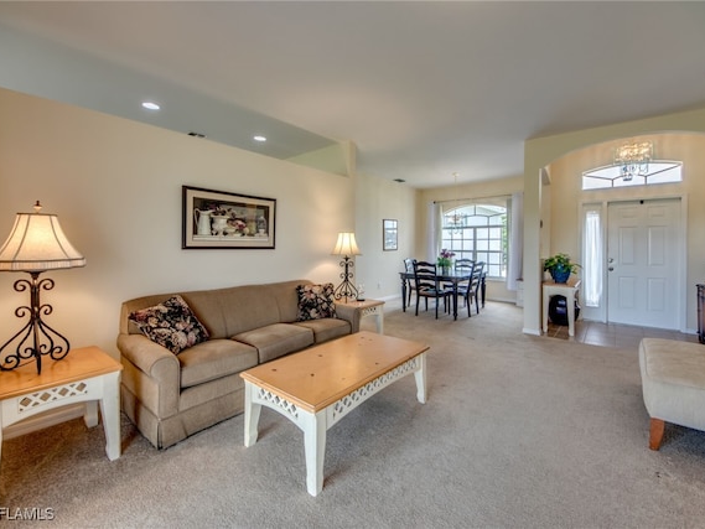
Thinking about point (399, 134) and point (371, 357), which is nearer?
point (371, 357)

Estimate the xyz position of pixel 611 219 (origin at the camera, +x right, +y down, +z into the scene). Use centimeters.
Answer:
(400, -68, 487)

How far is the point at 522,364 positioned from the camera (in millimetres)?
3307

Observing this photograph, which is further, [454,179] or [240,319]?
[454,179]

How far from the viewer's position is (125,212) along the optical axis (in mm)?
2674

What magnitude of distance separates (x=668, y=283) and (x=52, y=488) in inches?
262

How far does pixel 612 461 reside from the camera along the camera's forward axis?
180 centimetres

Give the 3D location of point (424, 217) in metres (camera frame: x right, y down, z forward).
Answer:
(1.78, -1.15, 7.93)

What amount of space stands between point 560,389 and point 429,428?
1.37m

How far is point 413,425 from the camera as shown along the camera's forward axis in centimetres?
222

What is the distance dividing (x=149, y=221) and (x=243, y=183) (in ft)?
3.24

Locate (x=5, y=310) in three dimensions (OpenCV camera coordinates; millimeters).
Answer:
(-2220, 296, 2187)

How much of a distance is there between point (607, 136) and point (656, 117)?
17.2 inches

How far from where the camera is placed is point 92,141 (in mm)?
2505

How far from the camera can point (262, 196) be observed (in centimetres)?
362

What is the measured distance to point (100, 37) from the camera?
229 centimetres

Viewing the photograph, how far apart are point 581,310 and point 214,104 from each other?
234 inches

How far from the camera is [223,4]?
1937 millimetres

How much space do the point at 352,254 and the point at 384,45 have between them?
233cm

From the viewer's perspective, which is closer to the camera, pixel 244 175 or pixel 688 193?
pixel 244 175

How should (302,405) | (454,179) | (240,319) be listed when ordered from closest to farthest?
(302,405) → (240,319) → (454,179)

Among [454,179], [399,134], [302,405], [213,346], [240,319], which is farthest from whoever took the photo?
[454,179]

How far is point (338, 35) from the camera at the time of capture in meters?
2.20
